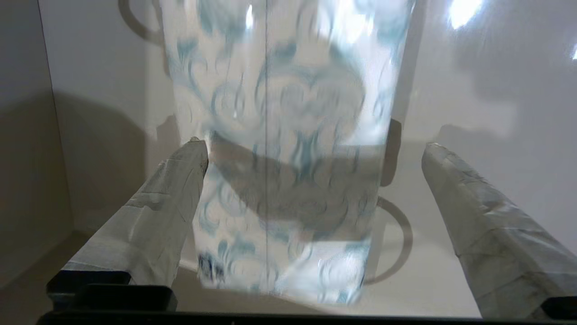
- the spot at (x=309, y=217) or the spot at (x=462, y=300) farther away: The spot at (x=462, y=300)
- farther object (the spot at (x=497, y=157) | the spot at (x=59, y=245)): The spot at (x=59, y=245)
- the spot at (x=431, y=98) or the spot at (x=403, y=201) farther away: The spot at (x=403, y=201)
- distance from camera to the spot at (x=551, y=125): 0.17 m
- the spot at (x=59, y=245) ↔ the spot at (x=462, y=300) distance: 0.32 m
